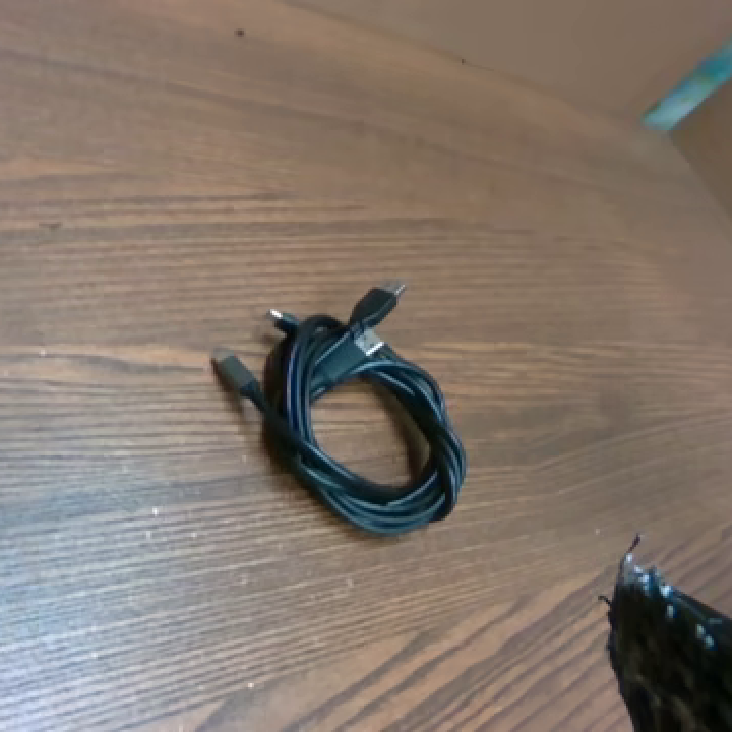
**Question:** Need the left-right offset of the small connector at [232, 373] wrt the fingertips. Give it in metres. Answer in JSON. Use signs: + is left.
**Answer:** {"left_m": 0.034}

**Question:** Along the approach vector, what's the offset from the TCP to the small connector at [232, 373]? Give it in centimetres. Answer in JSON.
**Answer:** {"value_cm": 23.2}

